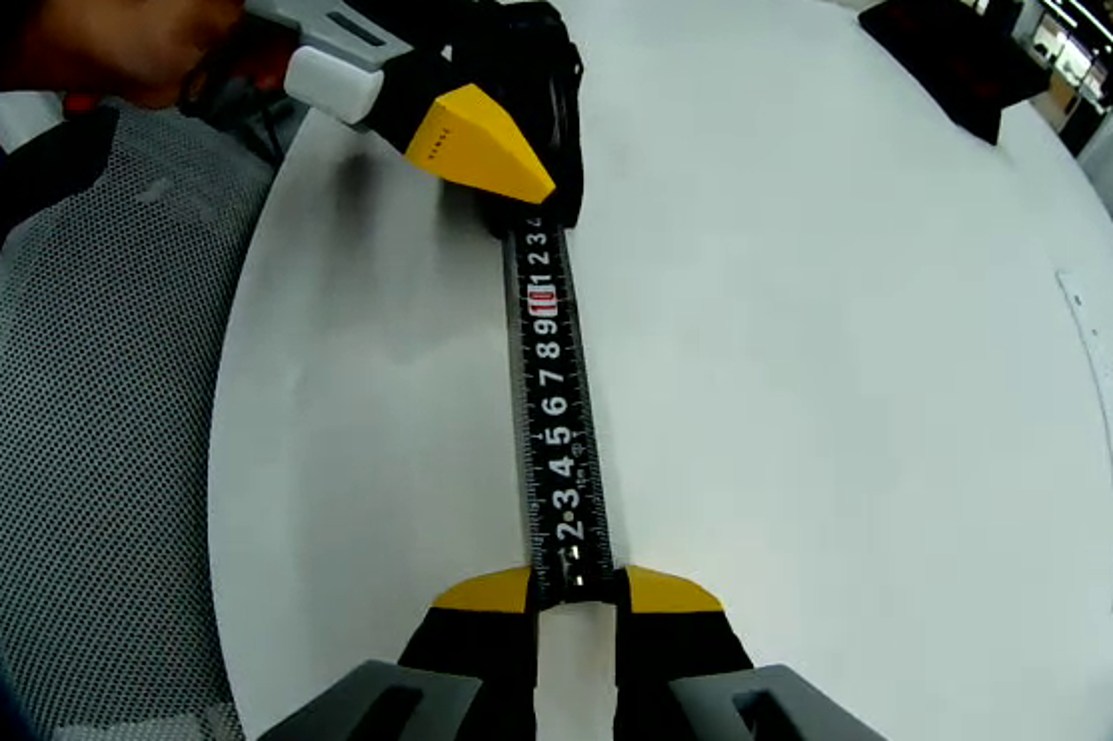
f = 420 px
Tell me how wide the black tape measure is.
Around 2.2 centimeters across.
